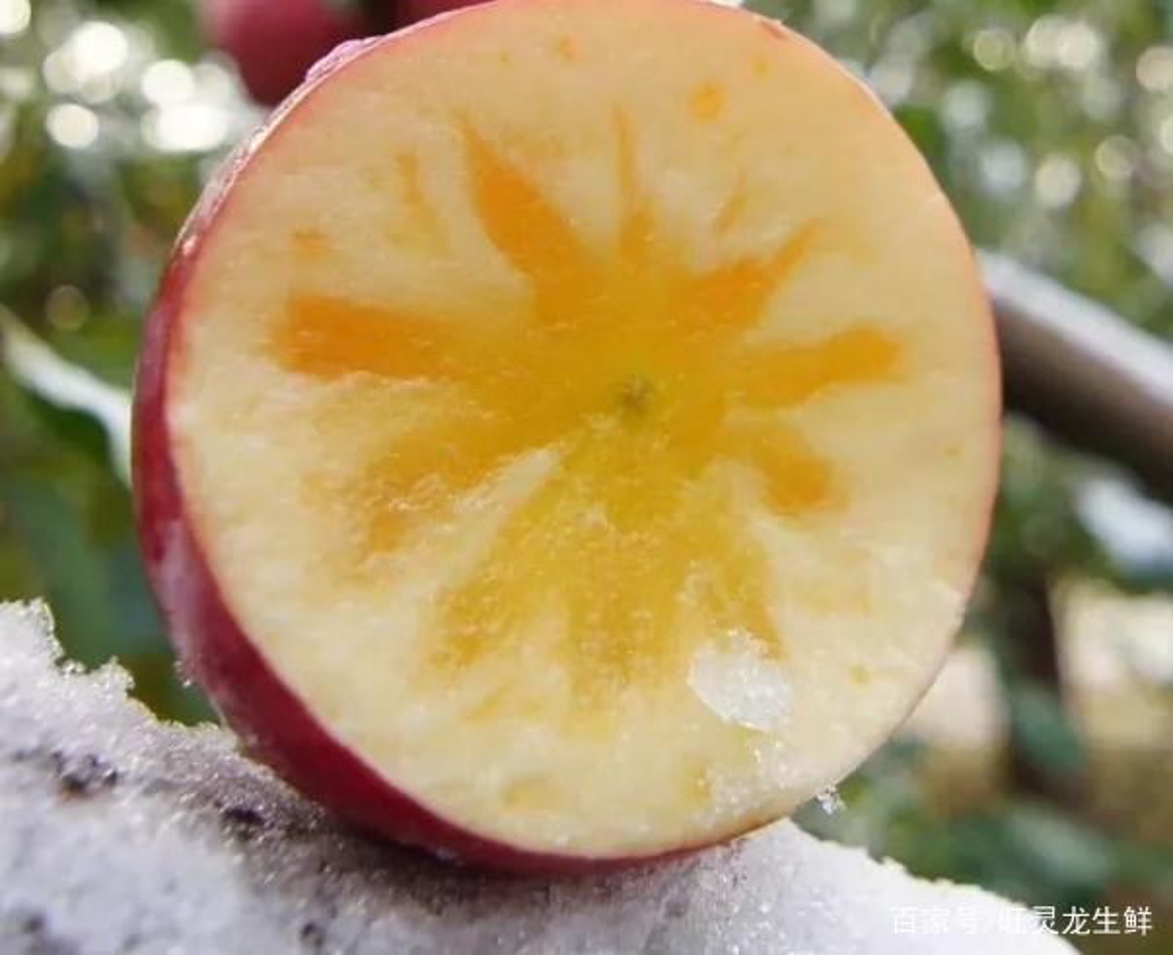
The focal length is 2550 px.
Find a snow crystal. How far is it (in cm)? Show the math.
Location: (742, 683)
Edge pixels: (699, 650), (784, 718)
Size in the image = √((784 − 699)² + (718 − 650)²) = 109 px
True size ≈ 1.0 cm
Distance from the camera = focal length × true size / size in the image = 2550 × 1.0 / 109 = 23.4 cm
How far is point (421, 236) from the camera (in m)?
0.229
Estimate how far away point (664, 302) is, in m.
0.234
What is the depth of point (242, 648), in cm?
22.0
